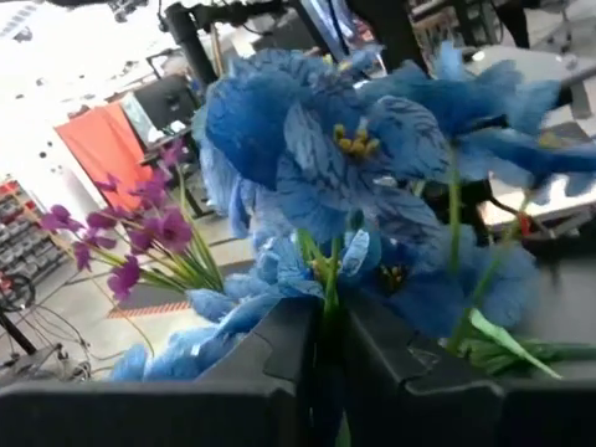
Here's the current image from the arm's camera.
In camera coordinates, pixel (24, 369) has a depth of 2.853 metres.
Measured from the camera, pixel (20, 248) is 4.612 metres away.
The camera depth at pixel (303, 71) is 0.098 metres.
Measured from the camera, pixel (103, 58) is 4.850 metres away.
Measured from the camera, pixel (320, 154) is 0.096 metres away.
The straight-line distance between pixel (24, 369) and pixel (20, 248) is 2.302 metres.
